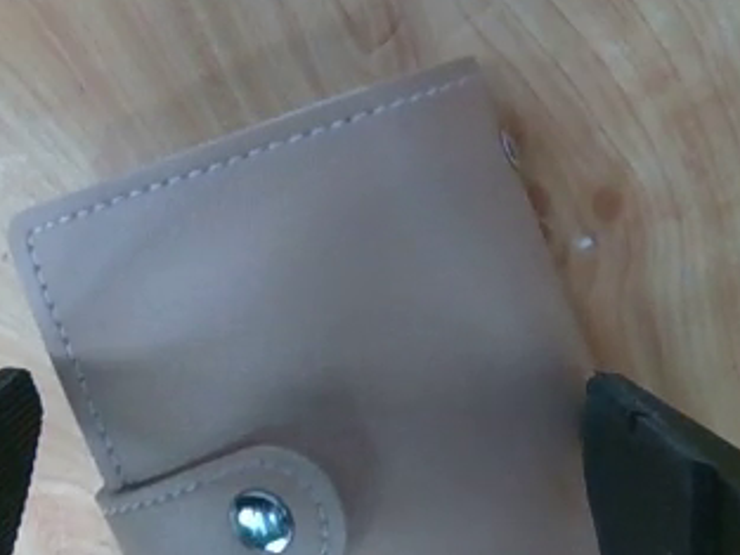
Q1. Check whether the distance from the camera to the stud near x=256, y=518 is below 8.3 cm. Reply YES or NO.
A1. NO

Q2. How far does the card holder near x=374, y=341 lie from the point of view of this shot?
A2. 14.5 cm

Q3. Find the distance between the stud near x=256, y=518 and the card holder near x=374, y=341.
A3. 3.1 cm

